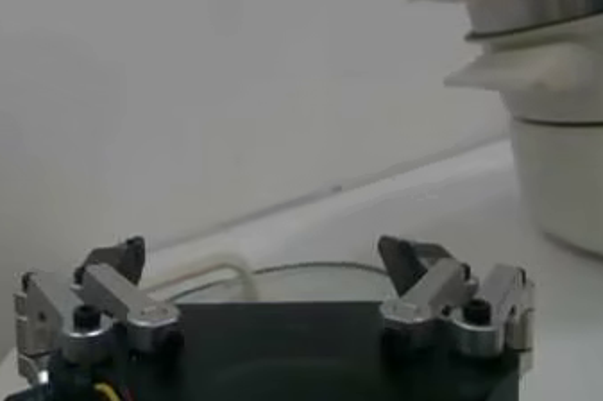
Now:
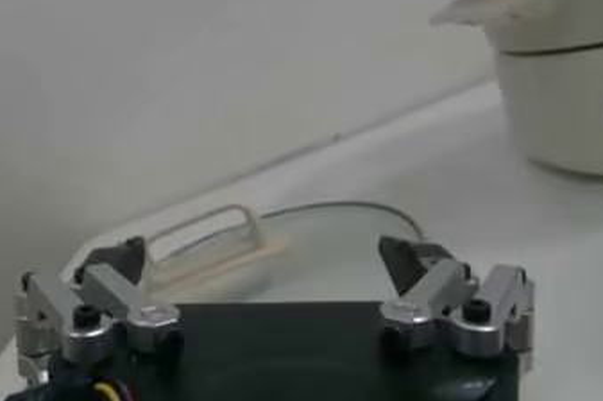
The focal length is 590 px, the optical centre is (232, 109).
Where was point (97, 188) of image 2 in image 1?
[86, 226]
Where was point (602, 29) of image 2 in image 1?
out of view
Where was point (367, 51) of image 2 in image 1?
[373, 102]
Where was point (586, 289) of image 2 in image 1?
out of view
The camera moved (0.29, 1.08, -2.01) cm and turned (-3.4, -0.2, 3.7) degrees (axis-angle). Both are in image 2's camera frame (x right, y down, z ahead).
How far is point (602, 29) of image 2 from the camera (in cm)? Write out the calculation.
In image 1: out of view, so can't triangulate
Depth by eye ~ 31.5 cm
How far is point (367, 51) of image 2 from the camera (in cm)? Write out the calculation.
In image 1: (373, 102)
Lens distortion: small
Without the rotation = (373, 102) rotated by (3.4, 0.2, -3.7) degrees = (374, 58)
Parallax in x = 374 - 367 = 7 px, too small to triangulate
Depth by eye ~ 72.6 cm
